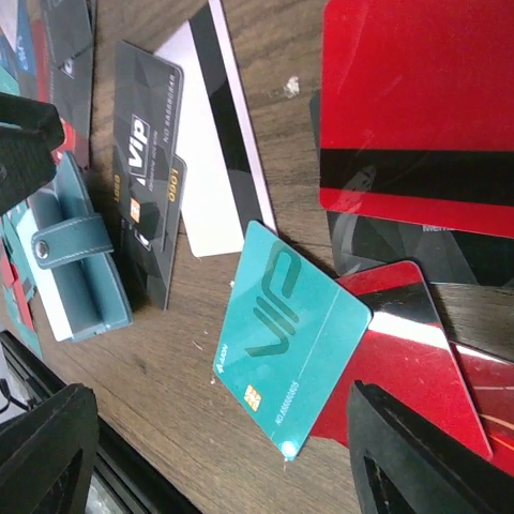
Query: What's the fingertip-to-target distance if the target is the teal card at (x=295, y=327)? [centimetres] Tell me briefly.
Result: roughly 5.8 cm
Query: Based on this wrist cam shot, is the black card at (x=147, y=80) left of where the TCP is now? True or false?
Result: True
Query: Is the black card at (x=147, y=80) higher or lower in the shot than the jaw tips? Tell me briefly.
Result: The black card at (x=147, y=80) is higher in the shot.
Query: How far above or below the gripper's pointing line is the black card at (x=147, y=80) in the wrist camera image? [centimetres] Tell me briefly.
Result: That's 6.4 cm up, gripper frame.
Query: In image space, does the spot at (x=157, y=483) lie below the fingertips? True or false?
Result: True.
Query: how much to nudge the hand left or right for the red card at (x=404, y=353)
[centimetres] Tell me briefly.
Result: That's 5.1 cm to the right.
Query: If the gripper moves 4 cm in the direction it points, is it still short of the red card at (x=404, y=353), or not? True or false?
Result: False
